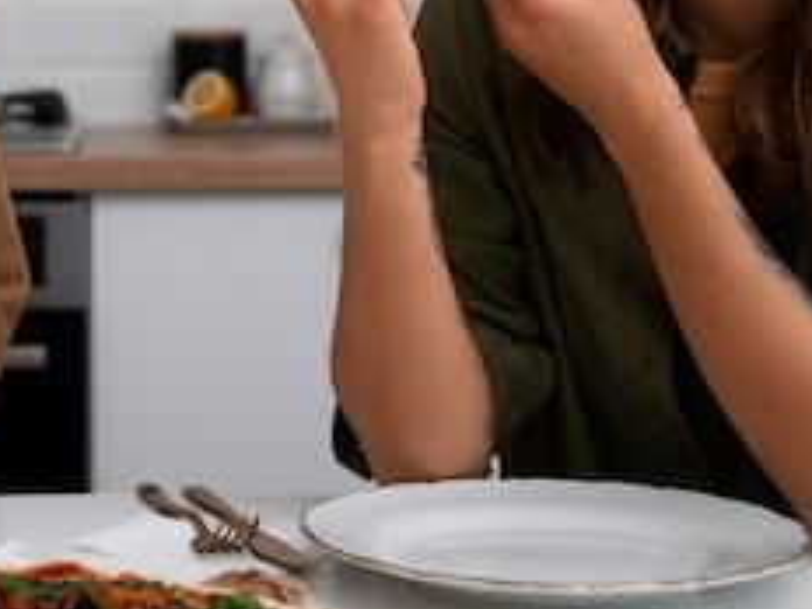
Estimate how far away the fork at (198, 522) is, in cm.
145.6
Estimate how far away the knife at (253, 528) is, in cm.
143.7
